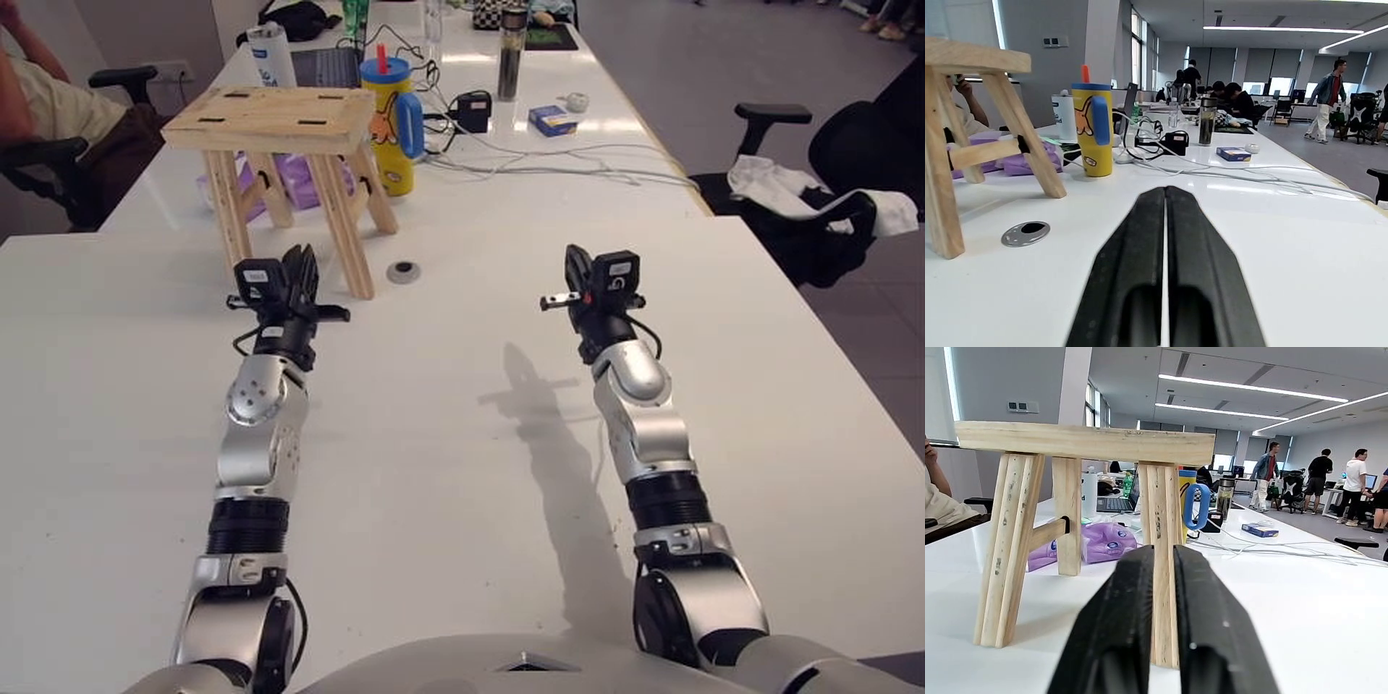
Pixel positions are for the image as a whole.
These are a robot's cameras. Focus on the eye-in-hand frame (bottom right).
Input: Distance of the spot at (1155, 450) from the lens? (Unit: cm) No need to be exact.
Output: 20 cm
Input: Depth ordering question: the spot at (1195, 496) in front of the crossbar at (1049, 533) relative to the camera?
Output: no
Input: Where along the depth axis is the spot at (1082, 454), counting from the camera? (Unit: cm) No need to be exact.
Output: 21 cm
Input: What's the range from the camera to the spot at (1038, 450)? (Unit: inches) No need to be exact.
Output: 8 in
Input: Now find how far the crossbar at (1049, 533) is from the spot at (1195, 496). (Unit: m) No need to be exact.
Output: 0.30 m
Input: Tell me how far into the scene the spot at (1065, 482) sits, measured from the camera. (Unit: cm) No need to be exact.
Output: 34 cm
